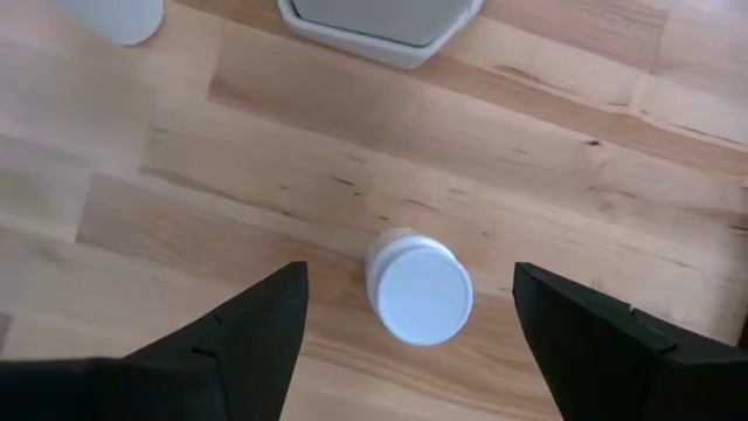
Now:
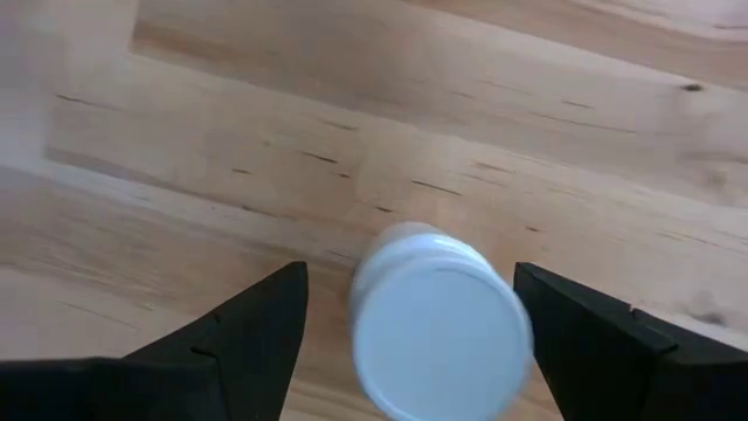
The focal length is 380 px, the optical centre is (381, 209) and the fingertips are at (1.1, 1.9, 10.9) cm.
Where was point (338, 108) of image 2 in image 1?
[355, 146]
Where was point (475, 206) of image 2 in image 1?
[447, 218]
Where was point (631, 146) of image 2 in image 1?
[553, 181]
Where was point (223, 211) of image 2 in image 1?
[269, 215]
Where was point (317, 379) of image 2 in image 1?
[328, 336]
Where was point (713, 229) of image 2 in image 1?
[605, 239]
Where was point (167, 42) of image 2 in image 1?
[234, 94]
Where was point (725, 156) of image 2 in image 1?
[613, 189]
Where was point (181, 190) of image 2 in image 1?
[238, 199]
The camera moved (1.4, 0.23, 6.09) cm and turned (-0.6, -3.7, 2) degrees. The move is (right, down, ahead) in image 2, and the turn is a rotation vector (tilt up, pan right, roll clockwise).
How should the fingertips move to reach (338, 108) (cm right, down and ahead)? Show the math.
Match in image 1: (355, 146)
Lens distortion: small
Without the rotation = (355, 146) rotated by (0.6, 3.7, -2) degrees = (377, 143)
Shift in x = 377 - 338 = 39 px
Pixels from centre = 377 - 381 = -4 px
Depth = (focal length × move right - pixels from centre × move ahead) / shift = (380 × 1.4 - (-4) × 6.09) / 39 = (532 - (-24.36)) / 39 = 556.36 / 39 = 14.3 cm
Right of the camera = (x - centre x) × depth / focal length = (338 - 381) × 14.3 / 380 = -1.6 cm
Down from the camera = (y - centre y) × depth / focal length = (108 - 209) × 14.3 / 380 = -3.8 cm
From the fingertips = (right, down, depth) - fingertips = (-1.6, -3.8, 14.3) - (1.1, 1.9, 10.9) = (-2.7, -5.7, 3.4) cm
If I closed now, would that point be between the fingertips? no
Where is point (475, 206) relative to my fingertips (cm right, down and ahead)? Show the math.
Match in image 1: (447, 218)
Lens distortion: small
Without the rotation = (447, 218) rotated by (0.6, 3.7, -2) degrees = (473, 211)
Shift in y = 211 - 206 = 5 px, too small to triangulate
Depth ≈ 14.2 cm
Right of the camera = (x - centre x) × depth / focal length = (475 - 381) × 14.2 / 380 = 3.5 cm
Down from the camera = (y - centre y) × depth / focal length = (206 - 209) × 14.2 / 380 = -0.1 cm
From the fingertips = (right, down, depth) - fingertips = (3.5, -0.1, 14.2) - (1.1, 1.9, 10.9) = (2.4, -2.0, 3.3) cm
If I closed now, would that point be between the fingertips? no
